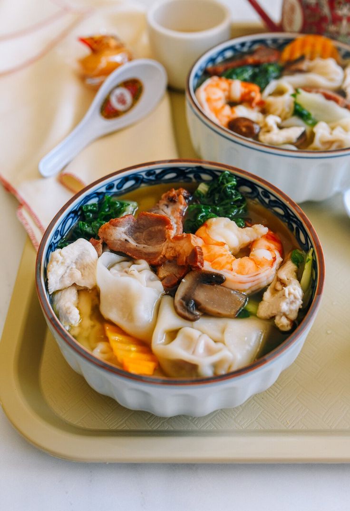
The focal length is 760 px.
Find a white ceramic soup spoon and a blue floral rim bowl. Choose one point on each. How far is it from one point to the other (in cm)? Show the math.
White ceramic soup spoon: at (111, 110), depth ≈ 59.6 cm
Blue floral rim bowl: at (180, 388), depth ≈ 36.6 cm
Difference in the image plane ≈ 18.7 cm
Depth difference = 59.6 - 36.6 = 23.0 cm
Straight-line distance = √(difference in the image plane² + depth difference²) = √(18.7² + 23.0²) = 29.6 cm
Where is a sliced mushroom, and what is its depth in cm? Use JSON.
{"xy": [207, 296], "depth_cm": 41.8}
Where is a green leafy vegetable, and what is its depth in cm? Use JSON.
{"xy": [97, 218], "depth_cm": 46.5}
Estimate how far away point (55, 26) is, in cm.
67.0
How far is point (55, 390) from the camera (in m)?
0.43
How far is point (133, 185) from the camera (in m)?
0.48
